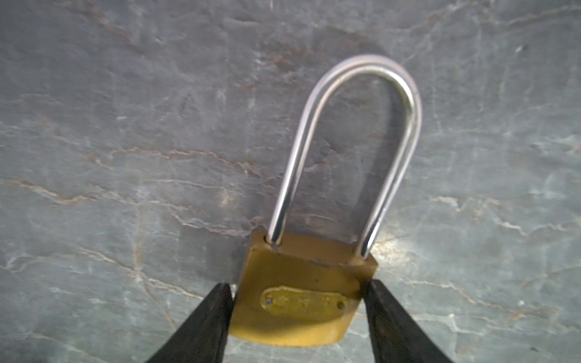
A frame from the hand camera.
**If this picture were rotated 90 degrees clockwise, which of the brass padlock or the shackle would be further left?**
the brass padlock

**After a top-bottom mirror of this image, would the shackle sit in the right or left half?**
right

